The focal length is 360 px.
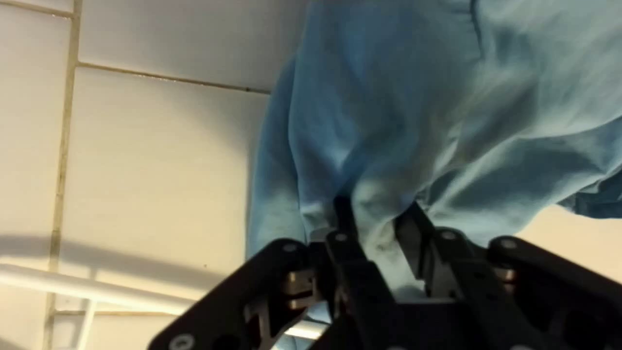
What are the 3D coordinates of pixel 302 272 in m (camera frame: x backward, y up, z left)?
(-0.117, -0.032, 0.004)

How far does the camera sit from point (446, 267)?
0.366 feet

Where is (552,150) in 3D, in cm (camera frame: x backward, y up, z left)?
(-17.6, 1.3, -11.8)

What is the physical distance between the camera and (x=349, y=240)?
0.125 metres

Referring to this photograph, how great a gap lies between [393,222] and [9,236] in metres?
0.165

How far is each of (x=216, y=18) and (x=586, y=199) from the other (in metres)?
0.221

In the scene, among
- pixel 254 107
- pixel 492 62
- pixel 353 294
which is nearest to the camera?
pixel 353 294

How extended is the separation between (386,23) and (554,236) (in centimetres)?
17.3

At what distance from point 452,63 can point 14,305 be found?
0.210 m

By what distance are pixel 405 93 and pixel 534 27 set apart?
2.33 inches

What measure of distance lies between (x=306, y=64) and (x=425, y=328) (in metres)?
0.109

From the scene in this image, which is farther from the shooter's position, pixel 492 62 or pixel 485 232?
pixel 485 232

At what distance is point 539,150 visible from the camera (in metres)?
0.176

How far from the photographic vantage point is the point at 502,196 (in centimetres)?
17.2

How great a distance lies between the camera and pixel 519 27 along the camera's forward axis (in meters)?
0.143

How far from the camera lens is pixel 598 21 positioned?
14.8 cm

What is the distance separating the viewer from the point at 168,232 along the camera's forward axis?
0.168 metres

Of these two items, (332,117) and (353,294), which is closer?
(353,294)

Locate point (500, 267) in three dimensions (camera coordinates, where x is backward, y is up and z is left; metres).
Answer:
(-0.114, -0.029, -0.060)

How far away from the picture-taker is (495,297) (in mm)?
89

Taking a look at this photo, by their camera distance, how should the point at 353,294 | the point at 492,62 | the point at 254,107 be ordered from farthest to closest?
the point at 254,107 > the point at 492,62 > the point at 353,294

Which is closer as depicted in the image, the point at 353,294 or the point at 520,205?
the point at 353,294

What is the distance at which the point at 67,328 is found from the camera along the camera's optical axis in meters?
0.161
